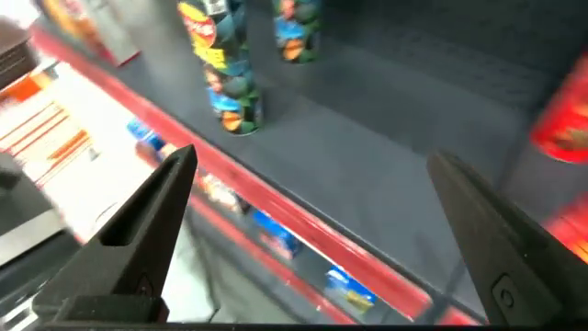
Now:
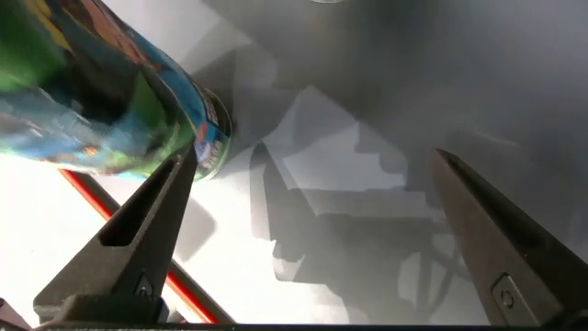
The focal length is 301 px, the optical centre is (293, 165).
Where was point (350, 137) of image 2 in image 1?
[312, 106]
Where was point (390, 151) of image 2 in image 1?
[330, 110]
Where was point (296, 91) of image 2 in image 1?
[286, 92]
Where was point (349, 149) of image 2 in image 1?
[312, 111]
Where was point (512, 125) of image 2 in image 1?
[383, 97]
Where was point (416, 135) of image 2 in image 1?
[341, 104]
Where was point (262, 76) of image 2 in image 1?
[270, 88]
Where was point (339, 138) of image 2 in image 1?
[307, 107]
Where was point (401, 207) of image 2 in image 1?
[336, 129]
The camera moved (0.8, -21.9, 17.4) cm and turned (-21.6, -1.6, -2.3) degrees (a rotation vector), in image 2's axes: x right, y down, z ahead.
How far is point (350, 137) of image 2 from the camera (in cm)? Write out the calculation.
In image 1: (312, 106)
Lens distortion: small
With the camera's turn undone = (312, 106) rotated by (21.6, 1.6, 2.3) degrees = (330, -27)
Shift in y = -27 - 137 = -164 px
Pixels from centre = -27 - 165 = -192 px
Depth = (focal length * move down - pixels from centre * move ahead) / shift = (301 * (-21.9) - (-192) * 17.4) / (-164) = (-6591.9 - (-3340.8)) / (-164) = -3251.1 / (-164) = 19.8 cm
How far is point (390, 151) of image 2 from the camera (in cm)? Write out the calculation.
In image 1: (330, 110)
Lens distortion: small
With the camera's turn undone = (330, 110) rotated by (21.6, 1.6, 2.3) degrees = (350, -21)
Shift in y = -21 - 151 = -172 px
Pixels from centre = -21 - 165 = -186 px
Depth = (focal length * move down - pixels from centre * move ahead) / shift = (301 * (-21.9) - (-186) * 17.4) / (-172) = (-6591.9 - (-3236.4)) / (-172) = -3355.5 / (-172) = 19.5 cm
